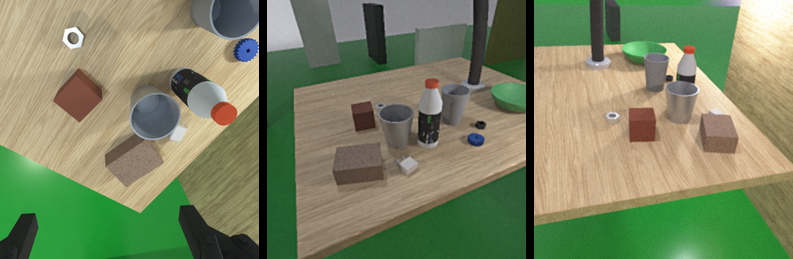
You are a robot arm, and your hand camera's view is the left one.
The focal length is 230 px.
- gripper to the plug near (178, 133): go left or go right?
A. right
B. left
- A
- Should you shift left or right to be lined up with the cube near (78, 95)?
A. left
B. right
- A
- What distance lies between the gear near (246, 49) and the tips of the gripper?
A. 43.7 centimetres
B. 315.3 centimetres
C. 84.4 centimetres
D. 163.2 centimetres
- A
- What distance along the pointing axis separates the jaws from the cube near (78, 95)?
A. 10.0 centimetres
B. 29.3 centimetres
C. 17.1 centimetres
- B
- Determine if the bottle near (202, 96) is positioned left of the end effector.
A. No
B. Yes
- A
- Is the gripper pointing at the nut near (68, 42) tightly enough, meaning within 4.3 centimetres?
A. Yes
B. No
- B
